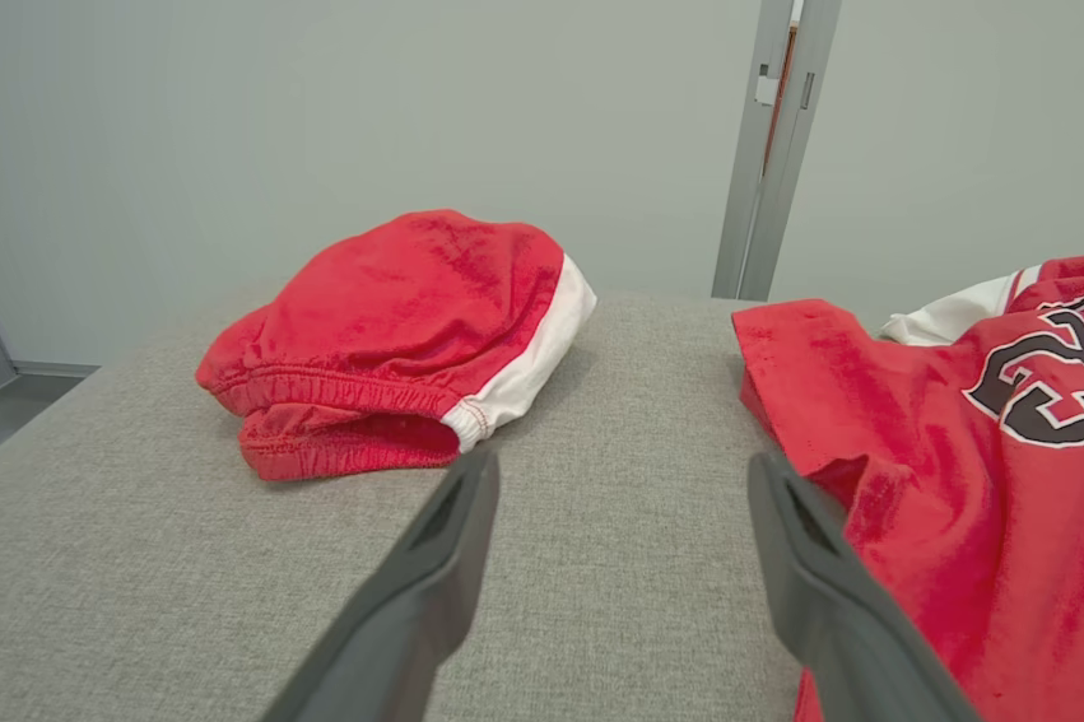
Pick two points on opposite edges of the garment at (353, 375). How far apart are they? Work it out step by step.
Actual span ≈ 17.6 cm
Edge pixels: (241, 446), (560, 247)
Apparent span = √((560 - 241)² + (446 - 247)²) = 376 px
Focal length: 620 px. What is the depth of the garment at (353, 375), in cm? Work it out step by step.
Depth = focal length × actual span / apparent span = 620 × 17.6 / 376 = 29.0 cm
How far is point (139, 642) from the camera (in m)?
0.198
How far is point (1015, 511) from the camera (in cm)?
23.5
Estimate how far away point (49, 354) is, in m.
0.850
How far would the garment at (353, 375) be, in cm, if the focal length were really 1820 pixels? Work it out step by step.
Depth = focal length × actual span / apparent span = 1820 × 17.6 / 376 = 85.2 cm
